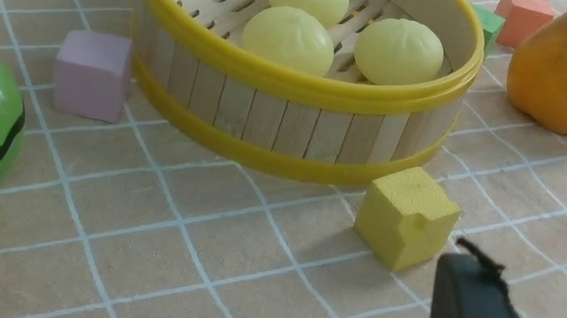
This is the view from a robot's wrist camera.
Tell me the distance from the viewpoint to the spot at (498,119).
54 cm.
Determine whether the spot at (357,250) or the spot at (402,8) is closer to the camera.
The spot at (357,250).
what depth is the spot at (252,103) at
40 cm.
camera to the spot at (200,266) distance pls
36 cm.
Could you work out the distance between the spot at (252,103) and the spot at (402,8)?
20 cm.
the depth at the spot at (38,163)?
39 cm.
Camera-to-spot at (559,84) range?
51 cm.
